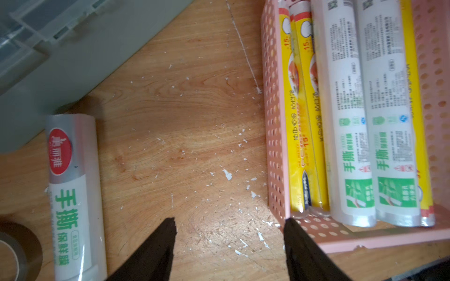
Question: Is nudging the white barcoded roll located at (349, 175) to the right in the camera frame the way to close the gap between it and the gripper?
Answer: no

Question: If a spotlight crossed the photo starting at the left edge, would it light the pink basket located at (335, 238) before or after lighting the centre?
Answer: after

